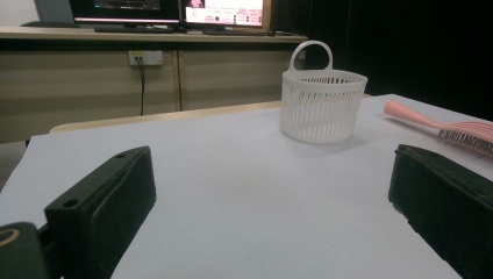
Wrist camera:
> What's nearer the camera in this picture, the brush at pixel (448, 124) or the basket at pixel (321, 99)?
The basket
